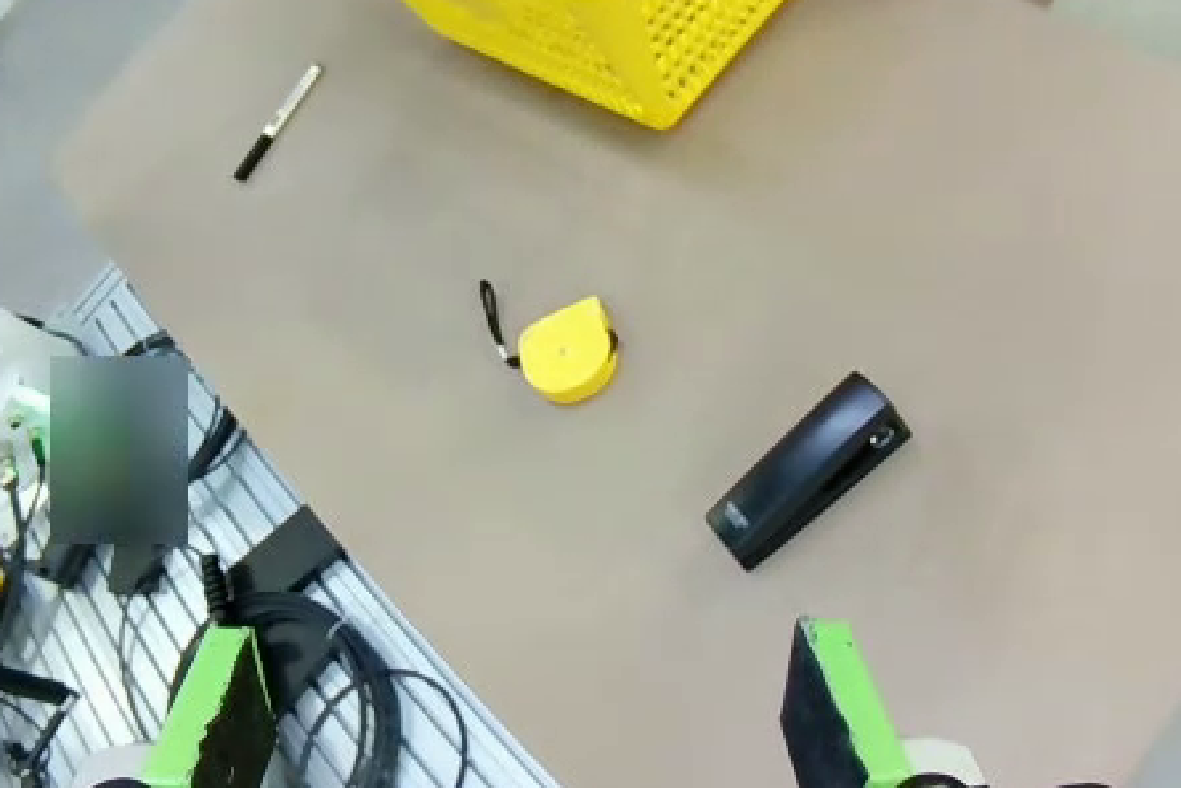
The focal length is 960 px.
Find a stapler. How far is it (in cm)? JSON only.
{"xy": [850, 428], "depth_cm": 46.7}
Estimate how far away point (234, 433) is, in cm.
90.2
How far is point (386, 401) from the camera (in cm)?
66.6
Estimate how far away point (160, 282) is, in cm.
84.5
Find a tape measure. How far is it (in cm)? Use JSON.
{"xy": [569, 348], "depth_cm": 59.4}
